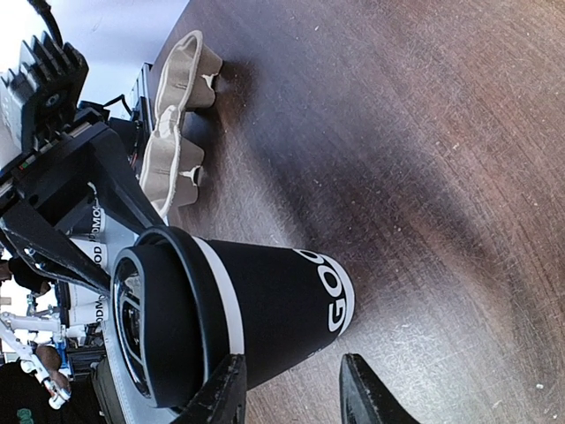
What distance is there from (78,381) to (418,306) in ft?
3.878

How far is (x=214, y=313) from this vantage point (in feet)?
0.323

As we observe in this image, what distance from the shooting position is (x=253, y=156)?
0.832 ft

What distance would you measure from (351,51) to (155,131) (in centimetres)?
24.4

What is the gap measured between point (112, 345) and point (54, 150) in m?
0.654

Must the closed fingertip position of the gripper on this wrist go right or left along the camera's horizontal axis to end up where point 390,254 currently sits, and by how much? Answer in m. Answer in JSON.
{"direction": "right", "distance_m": 0.057}

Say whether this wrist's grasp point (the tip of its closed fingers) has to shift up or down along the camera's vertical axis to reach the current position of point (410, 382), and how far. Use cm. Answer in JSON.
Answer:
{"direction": "down", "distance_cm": 4.4}

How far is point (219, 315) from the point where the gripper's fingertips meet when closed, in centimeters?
3.1

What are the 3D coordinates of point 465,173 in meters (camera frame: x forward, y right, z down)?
(0.134, 0.091, -0.018)

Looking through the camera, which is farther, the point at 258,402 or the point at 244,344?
the point at 258,402

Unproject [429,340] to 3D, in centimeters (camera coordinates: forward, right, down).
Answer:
(13.8, 7.7, 7.0)

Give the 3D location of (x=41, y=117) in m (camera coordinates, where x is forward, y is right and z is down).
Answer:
(0.091, -0.101, -0.038)

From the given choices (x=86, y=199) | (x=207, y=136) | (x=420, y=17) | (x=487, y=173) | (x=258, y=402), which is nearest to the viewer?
(x=487, y=173)

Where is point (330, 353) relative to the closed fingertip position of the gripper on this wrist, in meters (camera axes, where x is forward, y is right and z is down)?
(0.090, 0.027, 0.041)

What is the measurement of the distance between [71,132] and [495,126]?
0.241 m

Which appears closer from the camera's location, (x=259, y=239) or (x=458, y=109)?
(x=458, y=109)

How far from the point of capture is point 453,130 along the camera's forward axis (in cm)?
13.9

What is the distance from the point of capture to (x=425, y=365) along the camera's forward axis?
0.137 meters

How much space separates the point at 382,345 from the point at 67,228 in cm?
22.0

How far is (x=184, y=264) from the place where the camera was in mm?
101

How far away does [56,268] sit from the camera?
145 mm

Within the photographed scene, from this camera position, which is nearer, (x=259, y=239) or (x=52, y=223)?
(x=52, y=223)

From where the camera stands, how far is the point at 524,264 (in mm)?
109

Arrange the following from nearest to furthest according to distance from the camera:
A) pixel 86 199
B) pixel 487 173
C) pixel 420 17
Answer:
pixel 487 173
pixel 420 17
pixel 86 199

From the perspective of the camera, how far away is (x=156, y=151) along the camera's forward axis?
0.334 meters

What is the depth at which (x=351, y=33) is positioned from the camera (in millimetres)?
189

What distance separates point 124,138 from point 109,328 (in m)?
0.462
